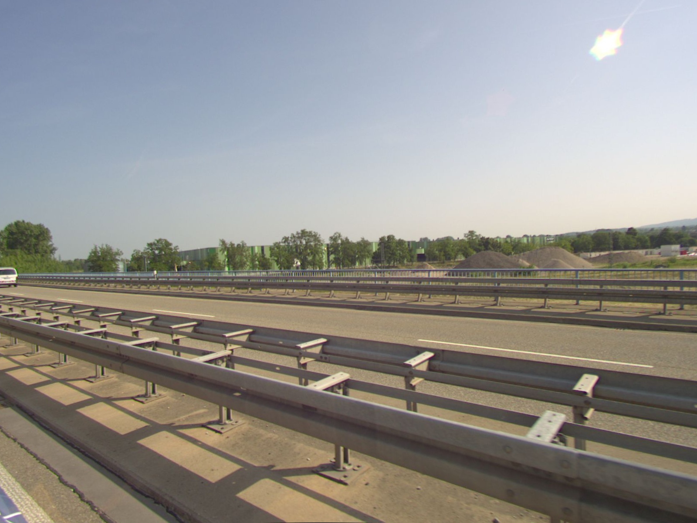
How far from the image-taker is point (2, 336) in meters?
8.84

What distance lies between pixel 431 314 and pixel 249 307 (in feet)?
22.8

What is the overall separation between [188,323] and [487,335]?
27.3 feet

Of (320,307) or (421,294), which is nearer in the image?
(421,294)

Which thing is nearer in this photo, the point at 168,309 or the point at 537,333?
the point at 537,333

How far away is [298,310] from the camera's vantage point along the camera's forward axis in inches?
619

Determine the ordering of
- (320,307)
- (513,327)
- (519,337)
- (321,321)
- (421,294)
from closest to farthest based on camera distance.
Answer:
(519,337) → (513,327) → (321,321) → (421,294) → (320,307)

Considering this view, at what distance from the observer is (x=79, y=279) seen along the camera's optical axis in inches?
1378

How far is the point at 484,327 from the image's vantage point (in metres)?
10.8

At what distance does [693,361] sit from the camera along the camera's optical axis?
7.20m

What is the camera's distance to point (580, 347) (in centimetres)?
829

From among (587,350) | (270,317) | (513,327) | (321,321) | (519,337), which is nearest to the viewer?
(587,350)

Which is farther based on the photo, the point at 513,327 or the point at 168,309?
the point at 168,309

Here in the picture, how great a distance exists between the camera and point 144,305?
19048 millimetres

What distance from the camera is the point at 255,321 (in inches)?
499

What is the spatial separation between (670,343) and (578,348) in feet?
6.45

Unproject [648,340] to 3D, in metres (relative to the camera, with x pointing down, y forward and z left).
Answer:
(1.51, 8.94, -5.88)

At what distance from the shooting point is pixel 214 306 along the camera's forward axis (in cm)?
1739

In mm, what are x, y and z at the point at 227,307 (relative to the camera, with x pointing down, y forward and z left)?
(1774, 16974, 4814)

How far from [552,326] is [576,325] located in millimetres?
560

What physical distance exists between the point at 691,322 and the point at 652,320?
69 centimetres

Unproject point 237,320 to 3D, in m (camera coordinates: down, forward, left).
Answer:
(1.73, 12.89, 3.34)

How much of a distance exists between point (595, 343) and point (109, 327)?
38.9ft
